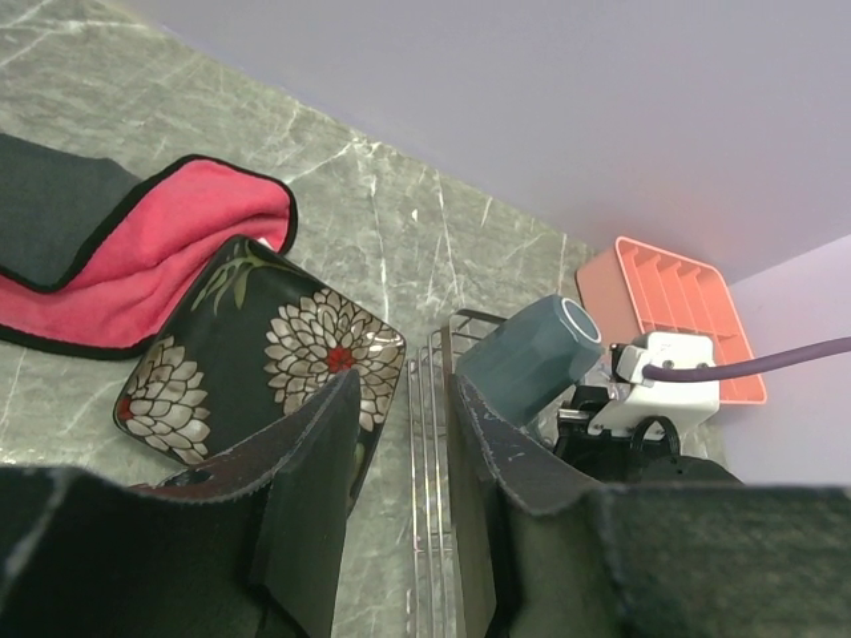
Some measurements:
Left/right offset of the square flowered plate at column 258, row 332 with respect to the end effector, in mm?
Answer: left: 137 mm
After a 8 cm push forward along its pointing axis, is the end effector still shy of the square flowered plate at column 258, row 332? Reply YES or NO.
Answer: YES
